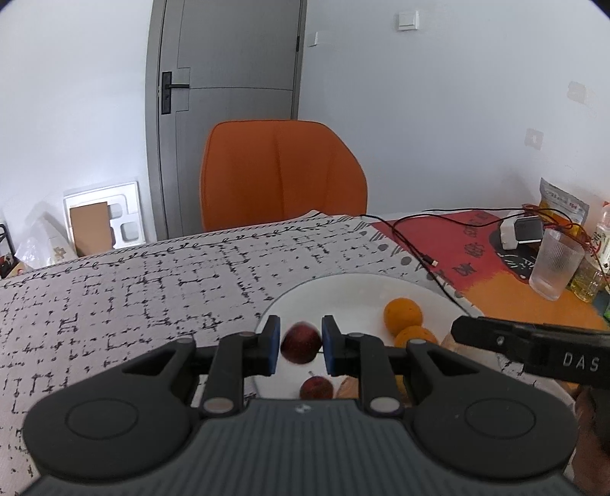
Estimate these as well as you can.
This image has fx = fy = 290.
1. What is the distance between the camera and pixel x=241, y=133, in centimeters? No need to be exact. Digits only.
64
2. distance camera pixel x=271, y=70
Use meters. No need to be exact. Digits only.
1.38
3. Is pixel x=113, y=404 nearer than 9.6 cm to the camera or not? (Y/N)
Y
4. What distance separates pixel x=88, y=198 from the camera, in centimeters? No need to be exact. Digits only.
120
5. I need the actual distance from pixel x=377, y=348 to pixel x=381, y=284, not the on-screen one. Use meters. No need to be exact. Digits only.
0.20
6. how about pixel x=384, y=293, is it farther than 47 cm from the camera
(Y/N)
N
